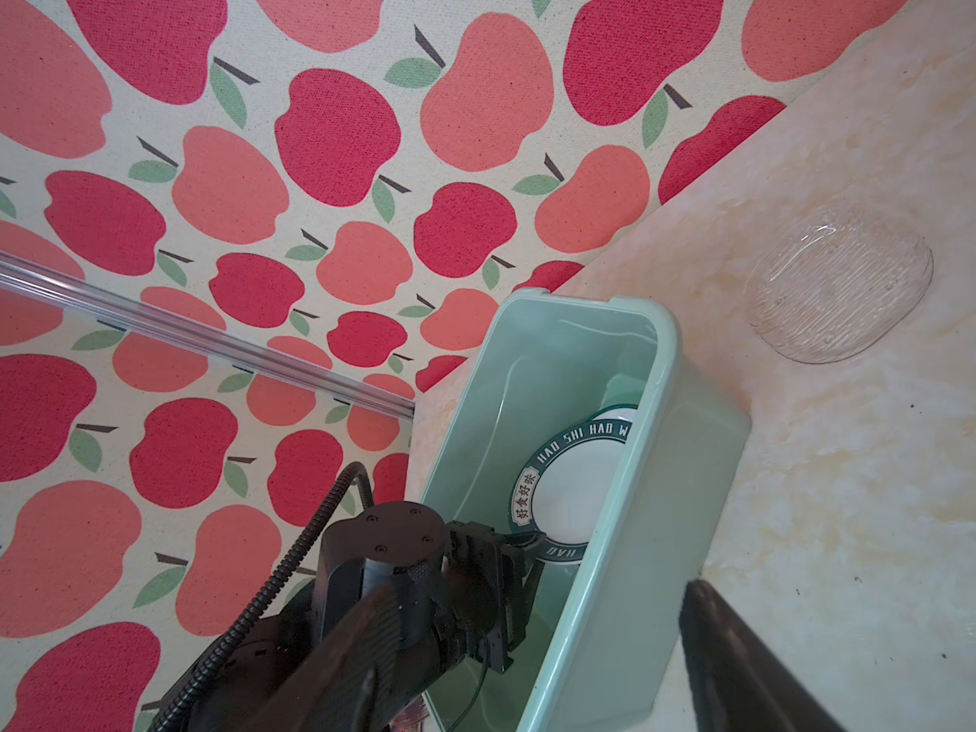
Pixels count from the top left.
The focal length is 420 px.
- L/R of the mint-green plastic bin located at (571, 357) w.r.t. gripper: Right.
- end effector to the mint-green plastic bin axial: 421 mm.
